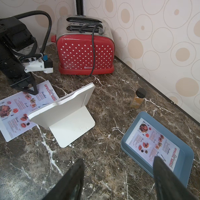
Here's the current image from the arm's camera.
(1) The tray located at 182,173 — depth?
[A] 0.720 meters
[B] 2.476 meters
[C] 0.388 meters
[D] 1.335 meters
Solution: C
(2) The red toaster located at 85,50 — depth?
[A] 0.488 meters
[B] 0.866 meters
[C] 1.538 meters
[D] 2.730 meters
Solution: A
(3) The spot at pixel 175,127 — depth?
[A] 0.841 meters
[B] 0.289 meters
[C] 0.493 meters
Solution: C
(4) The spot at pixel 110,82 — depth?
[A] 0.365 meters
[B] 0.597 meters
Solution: B
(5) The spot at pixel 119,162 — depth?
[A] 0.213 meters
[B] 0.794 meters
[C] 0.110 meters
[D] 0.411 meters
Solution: D
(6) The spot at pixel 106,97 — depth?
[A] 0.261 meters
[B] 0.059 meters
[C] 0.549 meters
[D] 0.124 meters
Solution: C
